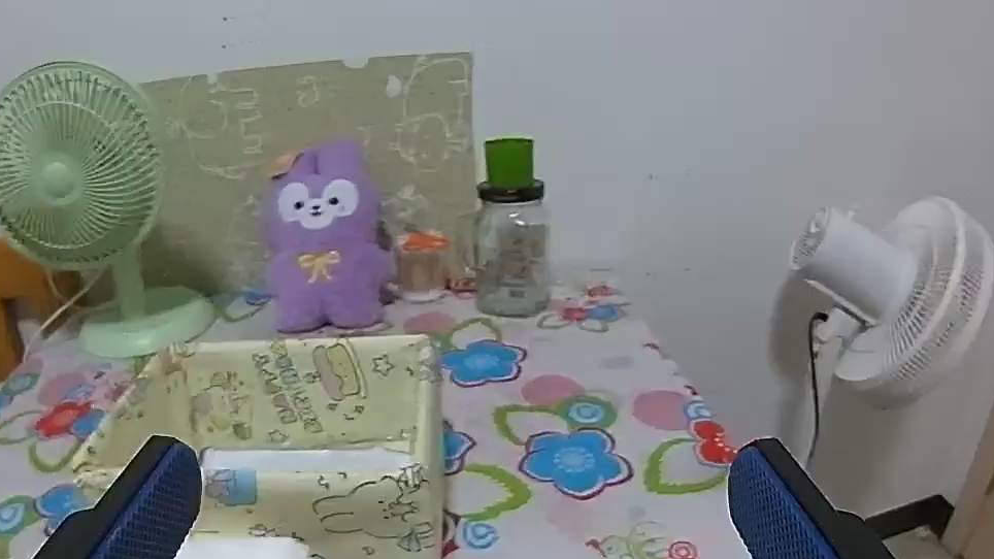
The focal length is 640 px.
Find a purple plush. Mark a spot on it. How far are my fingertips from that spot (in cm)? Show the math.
Where the fingertips would meet: at (469, 435), depth ≈ 12.9 cm
Purple plush: at (328, 268), depth ≈ 66.6 cm
Forward = object depth - fingertip depth = 66.6 - 12.9 = 53.7 cm
Right of the fingertips ≈ -14.6 cm
Down from the fingertips ≈ -2.8 cm
Straight-line distance = √(forward² + right² + down²) = √(53.7² + (-14.6)² + (-2.8)²) = 55.7 cm
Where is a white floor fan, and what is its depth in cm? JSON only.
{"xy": [907, 287], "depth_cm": 64.7}
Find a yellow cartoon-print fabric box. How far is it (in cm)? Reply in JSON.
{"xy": [317, 436], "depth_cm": 43.7}
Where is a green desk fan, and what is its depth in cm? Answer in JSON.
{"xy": [70, 166], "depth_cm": 51.6}
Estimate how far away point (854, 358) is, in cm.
70.1
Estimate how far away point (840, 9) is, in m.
0.745
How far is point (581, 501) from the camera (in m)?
0.397
